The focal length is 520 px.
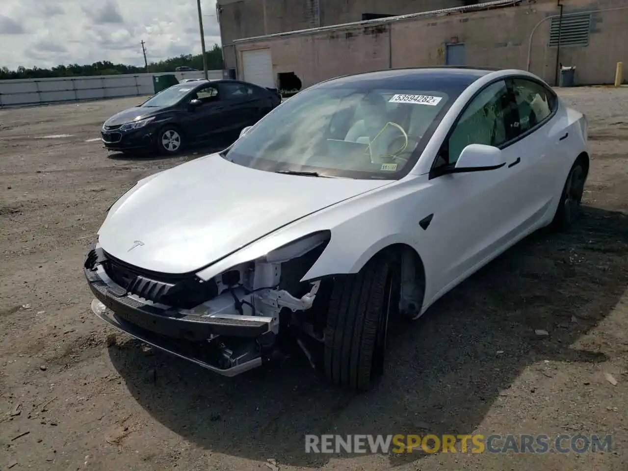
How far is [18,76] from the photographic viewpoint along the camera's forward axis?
168ft

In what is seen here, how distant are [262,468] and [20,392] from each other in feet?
5.15

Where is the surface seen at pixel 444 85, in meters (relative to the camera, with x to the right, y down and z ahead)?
(0.89, -1.03, 3.59)

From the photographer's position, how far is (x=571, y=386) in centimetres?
281

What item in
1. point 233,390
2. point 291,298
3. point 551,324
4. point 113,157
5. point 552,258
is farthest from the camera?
point 113,157

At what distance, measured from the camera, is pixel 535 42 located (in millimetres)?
20812

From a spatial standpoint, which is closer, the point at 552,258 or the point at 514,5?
the point at 552,258

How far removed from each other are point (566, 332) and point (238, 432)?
2146 millimetres

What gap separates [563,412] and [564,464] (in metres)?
0.36

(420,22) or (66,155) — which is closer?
(66,155)

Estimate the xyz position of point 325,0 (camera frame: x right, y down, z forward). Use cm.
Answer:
(76, -1550, 3456)

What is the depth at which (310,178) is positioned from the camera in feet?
10.3

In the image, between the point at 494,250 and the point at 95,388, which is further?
the point at 494,250

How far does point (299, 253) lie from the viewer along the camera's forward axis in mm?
2518

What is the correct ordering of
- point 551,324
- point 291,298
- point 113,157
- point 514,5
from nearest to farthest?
point 291,298 < point 551,324 < point 113,157 < point 514,5

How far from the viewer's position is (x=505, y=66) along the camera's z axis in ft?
68.4

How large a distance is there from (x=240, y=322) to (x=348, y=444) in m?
0.78

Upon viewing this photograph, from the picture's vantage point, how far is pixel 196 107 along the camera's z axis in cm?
1106

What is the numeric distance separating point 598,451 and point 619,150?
295 inches

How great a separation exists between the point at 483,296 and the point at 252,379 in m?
1.86

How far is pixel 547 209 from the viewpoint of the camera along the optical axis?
173 inches

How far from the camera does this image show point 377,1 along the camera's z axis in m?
34.6

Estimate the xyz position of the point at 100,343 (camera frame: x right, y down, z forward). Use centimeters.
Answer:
(-140, 71, 345)
